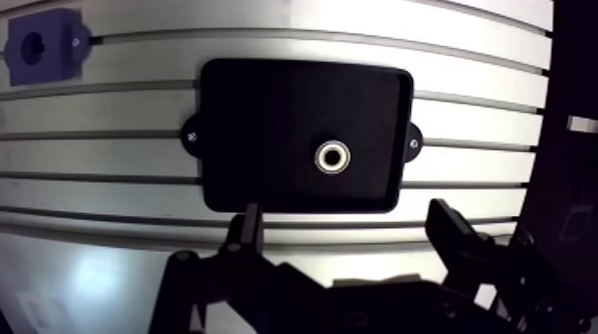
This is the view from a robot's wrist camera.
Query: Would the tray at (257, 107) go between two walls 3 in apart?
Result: no
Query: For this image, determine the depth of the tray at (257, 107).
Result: Around 13 in.
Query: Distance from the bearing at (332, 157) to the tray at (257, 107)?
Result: Looks like 3 in.
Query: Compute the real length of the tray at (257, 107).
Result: Somewhere around 9 in.
